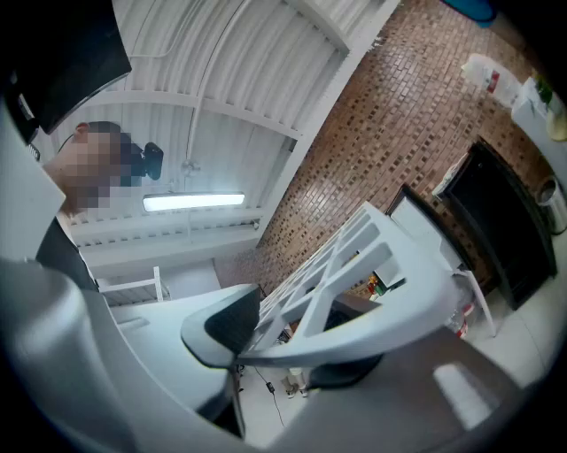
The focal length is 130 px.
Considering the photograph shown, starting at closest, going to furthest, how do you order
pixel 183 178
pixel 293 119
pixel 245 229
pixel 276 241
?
pixel 183 178
pixel 293 119
pixel 276 241
pixel 245 229

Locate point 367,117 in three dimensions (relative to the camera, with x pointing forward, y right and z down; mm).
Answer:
(1036, 842, -1070)

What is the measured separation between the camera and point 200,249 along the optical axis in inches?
79.07

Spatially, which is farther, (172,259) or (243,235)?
(243,235)

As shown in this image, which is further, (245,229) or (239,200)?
(245,229)

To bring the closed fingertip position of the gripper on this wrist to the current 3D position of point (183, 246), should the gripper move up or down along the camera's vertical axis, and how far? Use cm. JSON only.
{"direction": "down", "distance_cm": 35.7}

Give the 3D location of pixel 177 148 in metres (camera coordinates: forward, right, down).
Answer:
(1.151, -1.206, -0.823)

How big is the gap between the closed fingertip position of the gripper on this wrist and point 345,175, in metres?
1.488

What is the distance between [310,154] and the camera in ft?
5.335

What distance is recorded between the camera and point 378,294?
85.8cm

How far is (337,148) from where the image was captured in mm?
1339

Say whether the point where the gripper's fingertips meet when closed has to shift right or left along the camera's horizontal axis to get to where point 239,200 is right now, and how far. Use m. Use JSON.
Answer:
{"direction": "left", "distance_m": 0.596}

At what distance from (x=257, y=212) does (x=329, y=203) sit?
150.9 centimetres

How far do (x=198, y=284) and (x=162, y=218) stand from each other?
12.661 ft

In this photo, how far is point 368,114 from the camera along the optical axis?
102.1cm

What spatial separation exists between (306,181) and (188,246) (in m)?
2.104

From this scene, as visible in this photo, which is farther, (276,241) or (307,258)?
(276,241)

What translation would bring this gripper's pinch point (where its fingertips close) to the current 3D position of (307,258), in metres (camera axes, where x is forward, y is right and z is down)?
(1.713, 0.326, 0.473)

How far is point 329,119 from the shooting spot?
4.436 feet

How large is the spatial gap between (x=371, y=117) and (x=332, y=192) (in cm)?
91.5

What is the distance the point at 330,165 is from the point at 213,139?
1413 mm

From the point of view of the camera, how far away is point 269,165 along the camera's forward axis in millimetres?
2064

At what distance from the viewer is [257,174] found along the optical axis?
2067mm

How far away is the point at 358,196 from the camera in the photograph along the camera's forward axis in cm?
125.5

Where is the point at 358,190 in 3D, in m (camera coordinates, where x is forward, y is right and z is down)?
(1.246, 0.745, -0.313)

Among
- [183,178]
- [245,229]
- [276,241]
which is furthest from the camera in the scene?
[245,229]

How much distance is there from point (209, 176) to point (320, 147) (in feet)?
4.925
